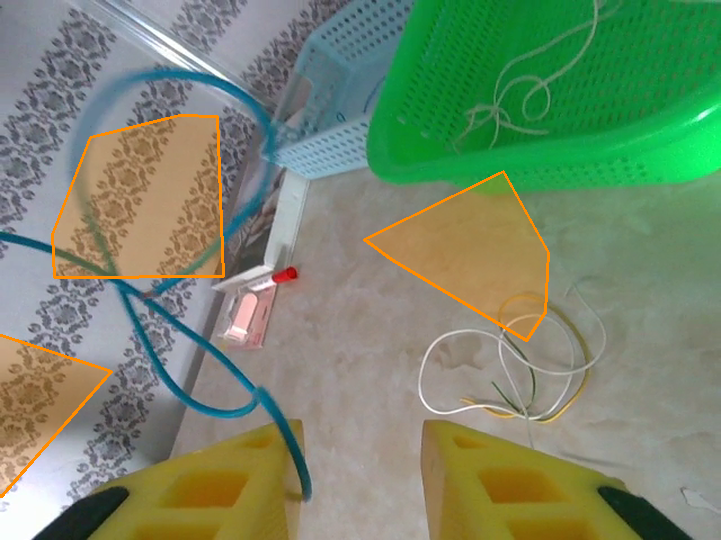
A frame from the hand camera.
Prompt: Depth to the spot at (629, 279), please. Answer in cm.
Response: Somewhere near 25.8 cm.

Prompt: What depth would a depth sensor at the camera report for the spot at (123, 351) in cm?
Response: 70.8 cm from the camera.

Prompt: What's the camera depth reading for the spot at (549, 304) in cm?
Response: 29.1 cm.

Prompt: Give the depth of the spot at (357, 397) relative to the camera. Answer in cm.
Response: It's 40.1 cm away.

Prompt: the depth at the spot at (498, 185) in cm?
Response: 31.4 cm or so.

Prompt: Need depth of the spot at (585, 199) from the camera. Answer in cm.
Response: The camera is 30.0 cm from the spot at (585, 199).

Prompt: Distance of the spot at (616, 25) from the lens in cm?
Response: Depth: 32.6 cm.

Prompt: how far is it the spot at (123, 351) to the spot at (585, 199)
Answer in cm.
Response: roughly 69.5 cm

